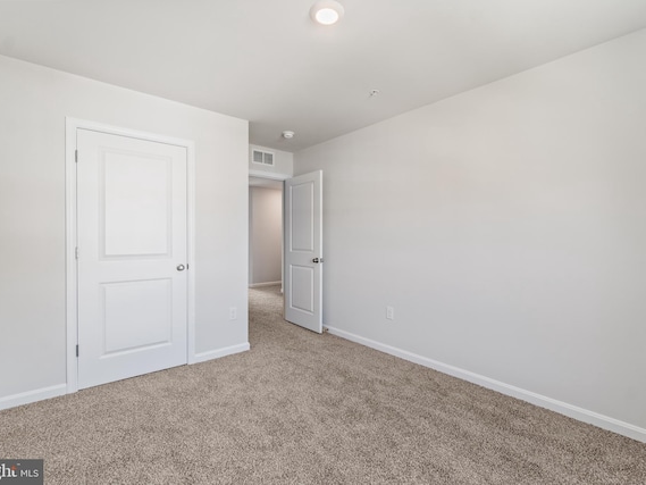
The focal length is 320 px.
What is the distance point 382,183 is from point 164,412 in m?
2.74

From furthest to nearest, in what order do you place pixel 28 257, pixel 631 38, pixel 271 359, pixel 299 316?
pixel 299 316 → pixel 271 359 → pixel 28 257 → pixel 631 38

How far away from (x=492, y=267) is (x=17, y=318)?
3499 mm

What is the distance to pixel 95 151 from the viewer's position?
8.39ft

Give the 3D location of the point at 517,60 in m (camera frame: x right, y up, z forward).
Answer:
(1.34, 1.26, 2.20)

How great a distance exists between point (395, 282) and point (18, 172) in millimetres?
3158

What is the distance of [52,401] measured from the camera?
7.65 ft

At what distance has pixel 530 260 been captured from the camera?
232 cm

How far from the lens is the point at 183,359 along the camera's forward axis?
118 inches

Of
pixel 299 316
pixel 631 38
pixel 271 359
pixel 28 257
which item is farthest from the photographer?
pixel 299 316

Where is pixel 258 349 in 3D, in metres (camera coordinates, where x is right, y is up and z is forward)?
(-0.68, -1.13, 3.42)

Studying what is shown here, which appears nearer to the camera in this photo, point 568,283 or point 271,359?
point 568,283

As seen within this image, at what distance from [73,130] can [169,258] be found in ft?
3.95

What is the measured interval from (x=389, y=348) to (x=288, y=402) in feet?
4.51

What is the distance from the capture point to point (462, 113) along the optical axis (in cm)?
270

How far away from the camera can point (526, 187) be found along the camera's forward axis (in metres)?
2.34

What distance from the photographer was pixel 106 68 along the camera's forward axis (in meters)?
2.37

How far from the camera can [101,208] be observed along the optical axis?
259cm

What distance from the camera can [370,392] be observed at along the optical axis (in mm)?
2474

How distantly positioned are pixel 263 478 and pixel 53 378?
6.23 feet

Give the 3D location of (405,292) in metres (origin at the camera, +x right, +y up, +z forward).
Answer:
(0.83, -0.50, 3.18)

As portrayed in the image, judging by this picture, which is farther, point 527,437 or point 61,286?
point 61,286
